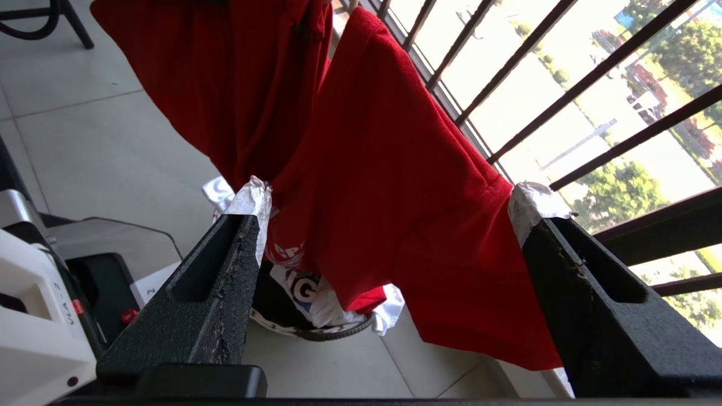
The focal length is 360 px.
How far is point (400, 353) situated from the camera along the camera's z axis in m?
1.034

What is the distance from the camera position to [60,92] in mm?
1039

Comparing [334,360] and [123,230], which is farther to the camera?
[334,360]

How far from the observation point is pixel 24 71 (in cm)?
103.3

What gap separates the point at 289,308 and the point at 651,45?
75.2 centimetres

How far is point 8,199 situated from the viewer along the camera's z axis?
486mm

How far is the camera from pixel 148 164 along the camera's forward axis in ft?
3.389

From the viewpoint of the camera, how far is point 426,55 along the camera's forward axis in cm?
97.8

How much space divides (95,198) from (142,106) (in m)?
0.317

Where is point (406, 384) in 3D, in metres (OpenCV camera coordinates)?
(0.117, 0.501, 1.004)

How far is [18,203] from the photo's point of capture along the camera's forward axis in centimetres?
48.9

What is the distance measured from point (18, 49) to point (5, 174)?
0.853 m

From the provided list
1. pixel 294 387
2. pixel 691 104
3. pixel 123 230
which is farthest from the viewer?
pixel 294 387

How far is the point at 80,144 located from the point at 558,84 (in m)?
1.207

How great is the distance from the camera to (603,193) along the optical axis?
74.9 cm

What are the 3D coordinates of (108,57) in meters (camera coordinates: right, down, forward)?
(-0.799, -0.457, 1.126)

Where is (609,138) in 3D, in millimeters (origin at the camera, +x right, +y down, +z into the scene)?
(464, -123, 685)

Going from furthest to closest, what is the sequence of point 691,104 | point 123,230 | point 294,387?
1. point 294,387
2. point 123,230
3. point 691,104

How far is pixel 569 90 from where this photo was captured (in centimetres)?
69.0

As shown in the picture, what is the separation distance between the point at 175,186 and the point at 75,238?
36.2 cm

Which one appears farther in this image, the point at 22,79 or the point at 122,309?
the point at 22,79

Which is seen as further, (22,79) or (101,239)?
(22,79)

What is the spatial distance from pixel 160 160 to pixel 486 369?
1141 mm
